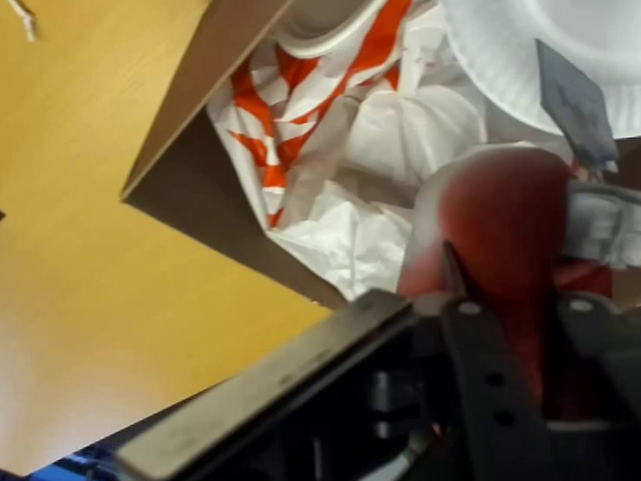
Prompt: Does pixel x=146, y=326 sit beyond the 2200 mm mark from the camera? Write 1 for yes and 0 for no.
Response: 0

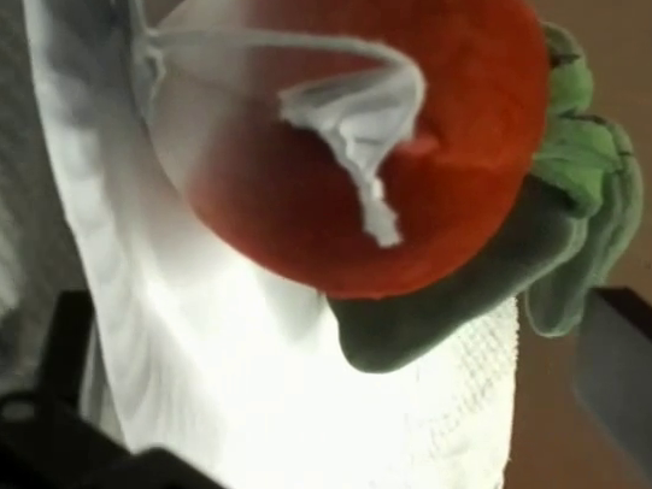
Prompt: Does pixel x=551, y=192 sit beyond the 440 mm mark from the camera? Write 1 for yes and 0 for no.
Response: 0

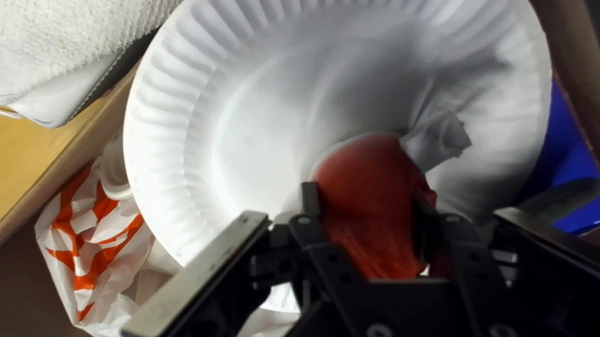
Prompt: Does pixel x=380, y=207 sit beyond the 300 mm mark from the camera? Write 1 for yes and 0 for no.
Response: 0

